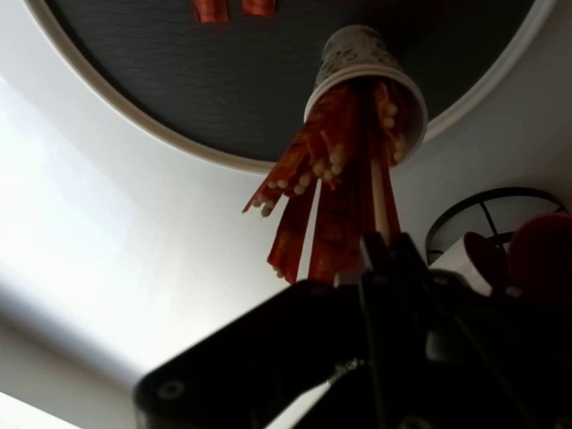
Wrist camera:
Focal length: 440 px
Which one is more distant from the lens: the spot at pixel (417, 185) or the spot at pixel (434, 53)?
the spot at pixel (417, 185)
Measure how far the spot at pixel (276, 39) and the spot at pixel (52, 151) are from each other. A rough figure will do. Spell it out.
twelve inches
If I'm looking through this camera, how far away is the spot at pixel (529, 88)? A rough figure will do. Spell it out.
seventeen inches
How far is the spot at pixel (276, 39) from me, looking through this camera? A rough figure will do. Spell it out.
sixteen inches
Say the depth of the spot at pixel (449, 34). A rough figure will do. Spell it out.
fifteen inches
